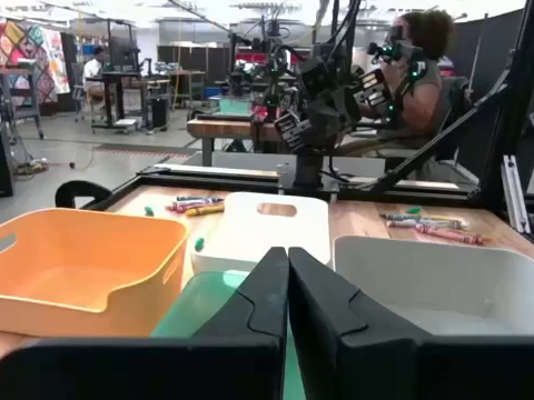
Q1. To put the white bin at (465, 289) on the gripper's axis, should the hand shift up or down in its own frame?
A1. It's down in the gripper's frame.

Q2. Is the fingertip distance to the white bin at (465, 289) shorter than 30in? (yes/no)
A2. yes

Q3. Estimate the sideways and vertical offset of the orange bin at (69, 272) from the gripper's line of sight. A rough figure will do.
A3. Shift 10in to the left and 7in down.

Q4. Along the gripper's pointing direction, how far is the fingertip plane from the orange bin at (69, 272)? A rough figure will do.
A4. About 11in, forward only.

